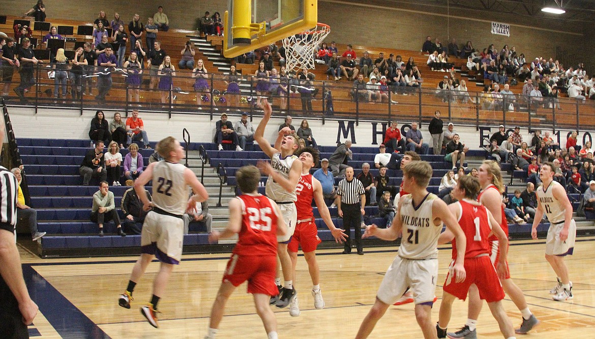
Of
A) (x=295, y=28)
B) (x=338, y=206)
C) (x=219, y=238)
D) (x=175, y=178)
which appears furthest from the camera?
(x=338, y=206)

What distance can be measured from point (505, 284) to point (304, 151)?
2543 mm

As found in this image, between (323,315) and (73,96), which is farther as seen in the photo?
(73,96)

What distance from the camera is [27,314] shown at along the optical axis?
2.77 metres

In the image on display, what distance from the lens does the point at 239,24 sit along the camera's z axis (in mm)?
9953

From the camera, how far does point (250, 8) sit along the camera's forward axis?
10.0 metres

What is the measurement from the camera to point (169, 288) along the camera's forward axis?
26.9 ft

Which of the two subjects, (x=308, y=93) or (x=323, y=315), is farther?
(x=308, y=93)

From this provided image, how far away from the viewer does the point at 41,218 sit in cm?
1212

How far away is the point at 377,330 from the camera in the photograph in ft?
19.6

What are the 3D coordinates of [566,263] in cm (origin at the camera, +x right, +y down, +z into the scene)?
(514, 180, 1137)

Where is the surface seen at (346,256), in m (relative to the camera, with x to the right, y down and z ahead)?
(1.01, 1.79, 12.22)

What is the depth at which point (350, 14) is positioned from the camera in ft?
93.8

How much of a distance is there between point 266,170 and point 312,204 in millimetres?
9700

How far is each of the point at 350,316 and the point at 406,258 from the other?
7.18 ft

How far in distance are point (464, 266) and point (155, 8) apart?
2232 cm

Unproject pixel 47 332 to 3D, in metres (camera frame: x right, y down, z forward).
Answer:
(-2.36, 1.54, 5.61)

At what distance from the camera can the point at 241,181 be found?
484 centimetres

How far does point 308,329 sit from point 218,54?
17.8 m

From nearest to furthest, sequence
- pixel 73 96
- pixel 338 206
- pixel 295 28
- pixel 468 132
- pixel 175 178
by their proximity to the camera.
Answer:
pixel 175 178 → pixel 295 28 → pixel 338 206 → pixel 73 96 → pixel 468 132

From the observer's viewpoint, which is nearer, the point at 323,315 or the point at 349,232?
the point at 323,315

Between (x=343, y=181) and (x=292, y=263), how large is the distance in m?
5.71

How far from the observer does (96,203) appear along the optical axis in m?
11.9
